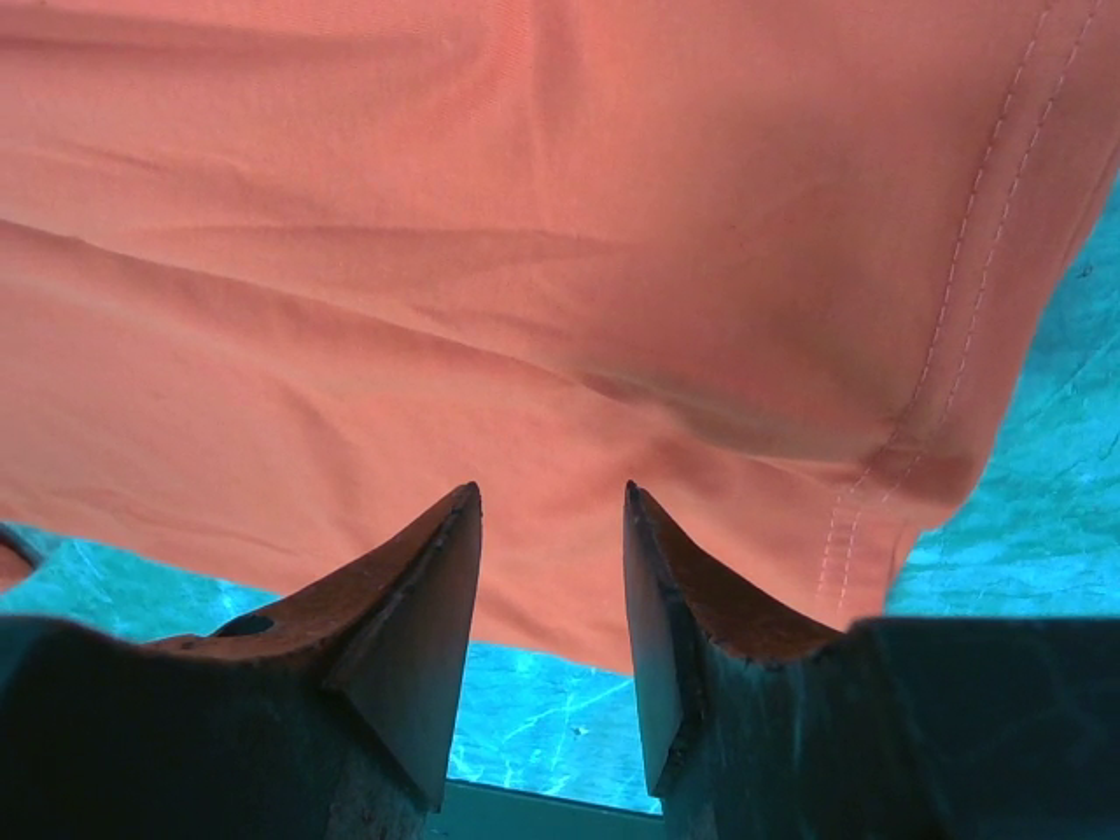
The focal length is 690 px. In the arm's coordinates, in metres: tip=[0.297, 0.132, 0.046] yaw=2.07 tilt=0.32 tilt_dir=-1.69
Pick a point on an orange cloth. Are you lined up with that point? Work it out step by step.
Orange cloth: pixel (343, 261)
Spot straight below the gripper: (588, 410)
Gap right in the image ≈ -0.053 m
Gap up in the image ≈ 0.039 m
Image right, in the arm's axes = (cos(yaw), sin(yaw)) = (cos(2.07), sin(2.07)) = (-0.479, 0.878)
Image up, in the arm's axes = (-sin(yaw), cos(yaw)) = (-0.878, -0.479)
Move = gap right * image right + gap up * image up = -0.053 * (-0.479, 0.878) + 0.039 * (-0.878, -0.479) = (-0.009, -0.065) m
Target = tip + move = (0.297, 0.132) + (-0.009, -0.065) = (0.288, 0.067) m
Length of the move = sqrt((-0.009)^2 + (-0.065)^2) = 0.066 m
Lined up (within 0.02 m)? 0.066 >= 0.02, so no
